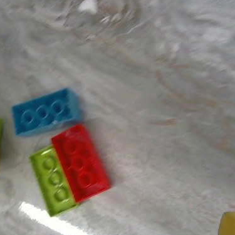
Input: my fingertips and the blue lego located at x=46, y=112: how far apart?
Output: Around 165 millimeters
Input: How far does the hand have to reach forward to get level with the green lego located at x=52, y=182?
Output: Around 125 millimeters
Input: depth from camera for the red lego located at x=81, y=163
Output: Around 221 millimeters
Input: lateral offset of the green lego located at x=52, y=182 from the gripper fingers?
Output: Left by 44 millimeters
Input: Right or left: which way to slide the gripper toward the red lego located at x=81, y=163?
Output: Left
